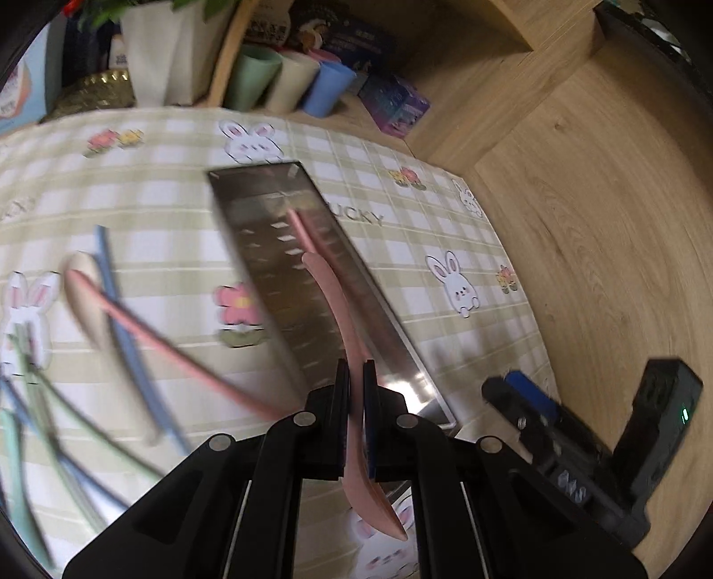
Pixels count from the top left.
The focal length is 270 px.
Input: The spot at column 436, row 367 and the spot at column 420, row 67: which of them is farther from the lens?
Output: I think the spot at column 420, row 67.
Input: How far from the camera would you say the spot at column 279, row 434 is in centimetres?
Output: Around 7.1 centimetres.
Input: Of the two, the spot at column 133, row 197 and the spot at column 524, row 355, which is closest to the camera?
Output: The spot at column 133, row 197 is nearer.
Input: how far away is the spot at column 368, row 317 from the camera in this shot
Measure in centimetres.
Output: The depth is 21.7 centimetres.
